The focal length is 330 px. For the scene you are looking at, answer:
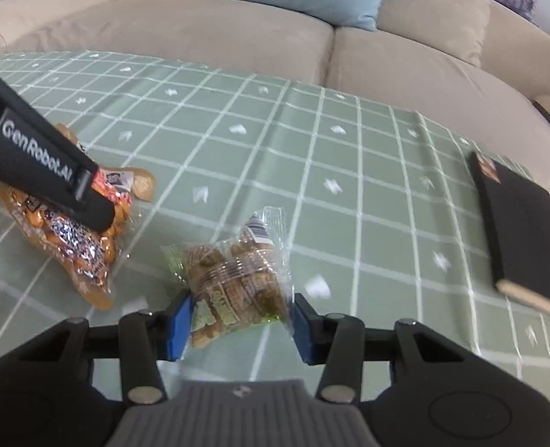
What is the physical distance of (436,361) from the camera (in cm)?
7.4

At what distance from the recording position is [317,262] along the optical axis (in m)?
0.209

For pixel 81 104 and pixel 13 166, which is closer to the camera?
pixel 13 166

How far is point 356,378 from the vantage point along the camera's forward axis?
0.063 meters

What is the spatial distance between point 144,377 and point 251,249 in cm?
8.5

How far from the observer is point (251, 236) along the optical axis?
0.145 metres

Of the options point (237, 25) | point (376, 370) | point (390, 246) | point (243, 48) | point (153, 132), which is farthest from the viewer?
point (237, 25)

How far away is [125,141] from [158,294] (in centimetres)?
15.7

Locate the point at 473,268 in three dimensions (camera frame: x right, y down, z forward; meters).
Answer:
(0.161, 0.036, 0.228)

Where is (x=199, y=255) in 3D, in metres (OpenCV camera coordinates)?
(-0.033, 0.014, 0.141)

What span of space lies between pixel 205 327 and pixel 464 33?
3.339 feet

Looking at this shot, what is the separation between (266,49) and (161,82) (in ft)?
0.710

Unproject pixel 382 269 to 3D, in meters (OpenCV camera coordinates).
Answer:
(0.073, 0.031, 0.213)

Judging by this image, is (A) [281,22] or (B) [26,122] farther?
(A) [281,22]

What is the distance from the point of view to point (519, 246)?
239 millimetres

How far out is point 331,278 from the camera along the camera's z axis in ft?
0.660

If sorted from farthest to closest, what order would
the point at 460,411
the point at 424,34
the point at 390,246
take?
the point at 424,34 > the point at 390,246 > the point at 460,411

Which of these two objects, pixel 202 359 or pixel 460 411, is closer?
pixel 460 411

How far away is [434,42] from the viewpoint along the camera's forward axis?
0.741 meters

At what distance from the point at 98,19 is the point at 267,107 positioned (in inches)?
20.97

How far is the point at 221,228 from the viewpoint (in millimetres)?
213

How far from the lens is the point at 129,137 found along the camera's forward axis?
0.266m

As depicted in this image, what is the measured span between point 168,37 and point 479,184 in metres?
0.514
